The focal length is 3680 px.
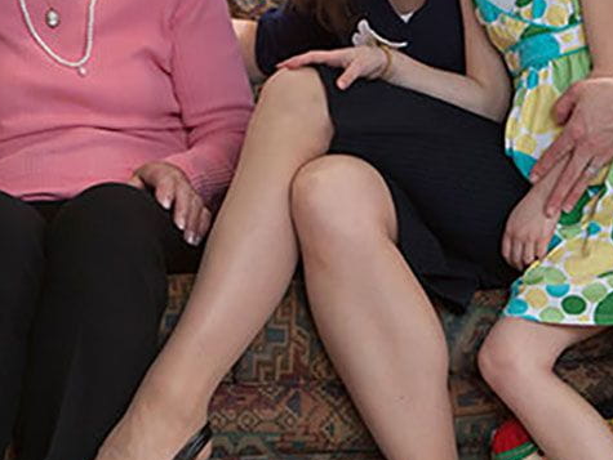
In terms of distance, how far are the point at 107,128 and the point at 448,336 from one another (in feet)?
2.13

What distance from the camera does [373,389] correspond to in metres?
4.01

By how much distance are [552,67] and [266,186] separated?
352 millimetres

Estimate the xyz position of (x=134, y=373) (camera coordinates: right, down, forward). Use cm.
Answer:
(-19, 16, 398)

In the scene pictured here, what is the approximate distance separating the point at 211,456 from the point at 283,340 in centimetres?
15

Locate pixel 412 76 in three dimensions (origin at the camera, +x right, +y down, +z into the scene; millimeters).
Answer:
(122, -177, 4240)

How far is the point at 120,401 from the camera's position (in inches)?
156

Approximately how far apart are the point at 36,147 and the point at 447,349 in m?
0.71

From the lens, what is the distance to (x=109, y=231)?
404 centimetres

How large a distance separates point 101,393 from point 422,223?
46cm

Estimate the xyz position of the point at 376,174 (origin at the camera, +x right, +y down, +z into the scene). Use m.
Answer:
(0.08, -0.06, 4.11)

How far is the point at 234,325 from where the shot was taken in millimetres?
3990

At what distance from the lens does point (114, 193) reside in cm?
417

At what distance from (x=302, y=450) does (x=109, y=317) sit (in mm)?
331

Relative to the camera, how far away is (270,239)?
13.2 feet

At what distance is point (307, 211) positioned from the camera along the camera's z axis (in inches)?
157

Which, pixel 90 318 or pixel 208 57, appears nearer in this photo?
pixel 90 318

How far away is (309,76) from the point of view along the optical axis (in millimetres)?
4202

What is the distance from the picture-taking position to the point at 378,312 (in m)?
4.00
